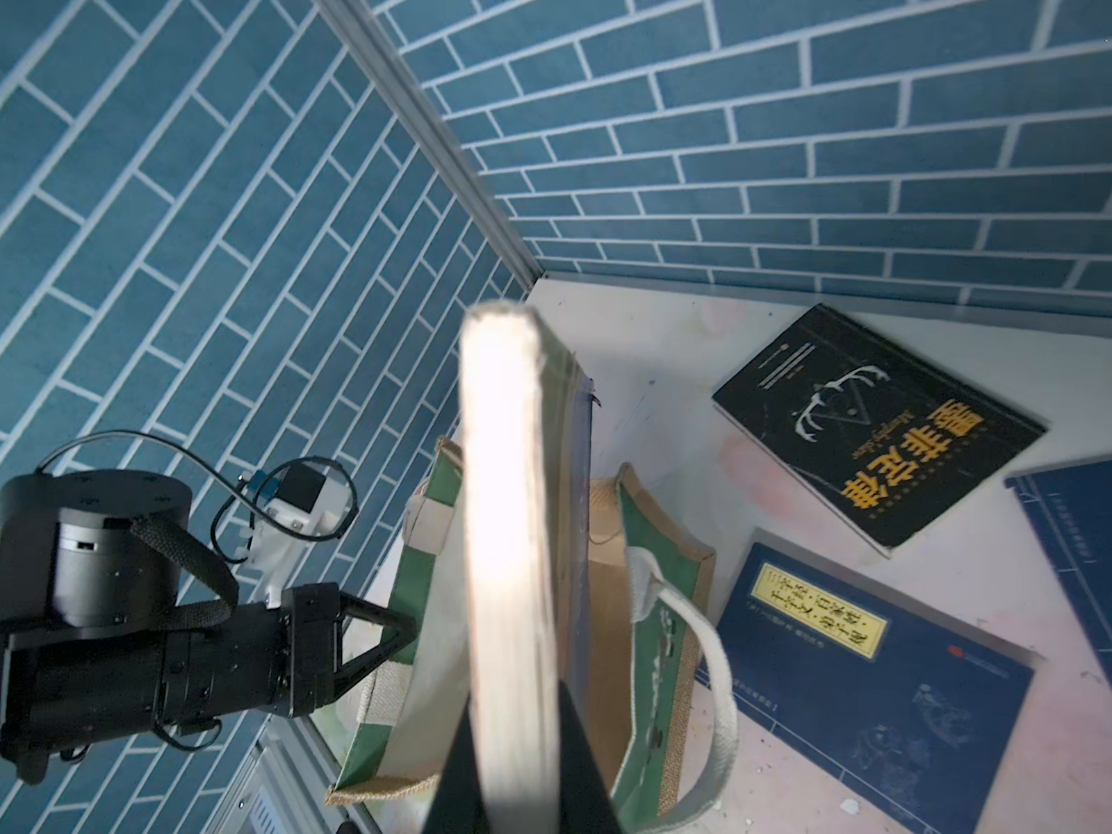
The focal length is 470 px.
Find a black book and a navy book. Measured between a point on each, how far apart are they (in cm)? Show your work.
Black book: pixel (893, 438), depth ≈ 41.6 cm
Navy book: pixel (884, 687), depth ≈ 34.9 cm
Gap in the image plane ≈ 18.3 cm
Depth gap = 41.6 − 34.9 = 6.7 cm
Total distance = √(gap in the image plane² + depth gap²) = √(18.3² + 6.7²) = 19.5 cm
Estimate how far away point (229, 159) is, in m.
0.467
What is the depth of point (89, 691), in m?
0.213
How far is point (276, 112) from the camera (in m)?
0.485
